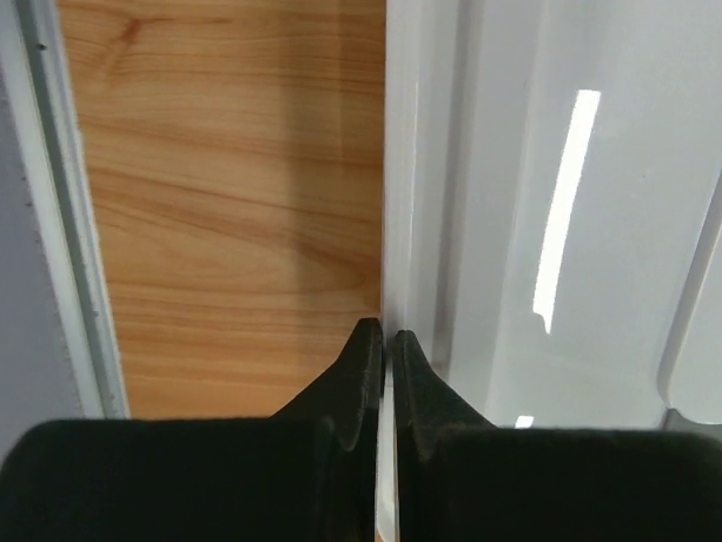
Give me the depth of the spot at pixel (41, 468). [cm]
about 3.3 cm
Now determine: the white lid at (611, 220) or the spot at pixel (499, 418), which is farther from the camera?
the spot at pixel (499, 418)
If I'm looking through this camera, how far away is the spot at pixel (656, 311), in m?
about 0.150 m
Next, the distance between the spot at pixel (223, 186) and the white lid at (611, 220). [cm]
about 10.9 cm
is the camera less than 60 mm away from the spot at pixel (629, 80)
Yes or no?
no
